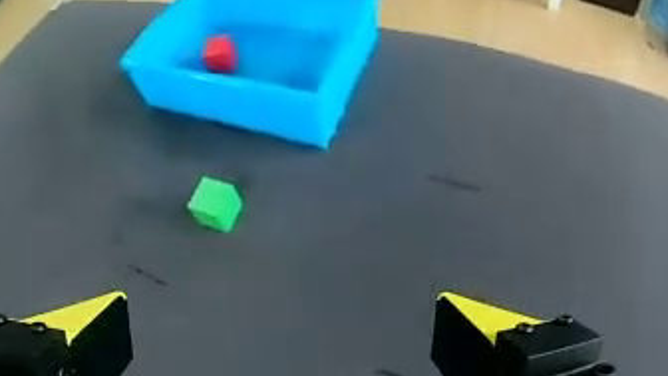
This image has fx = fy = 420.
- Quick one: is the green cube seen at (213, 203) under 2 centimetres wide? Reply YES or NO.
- NO
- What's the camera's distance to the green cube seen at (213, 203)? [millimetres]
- 332 millimetres
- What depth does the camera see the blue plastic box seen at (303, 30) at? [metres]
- 0.476 metres
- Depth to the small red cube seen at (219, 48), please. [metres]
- 0.443 metres
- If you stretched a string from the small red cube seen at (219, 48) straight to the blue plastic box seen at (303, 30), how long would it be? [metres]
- 0.101 metres
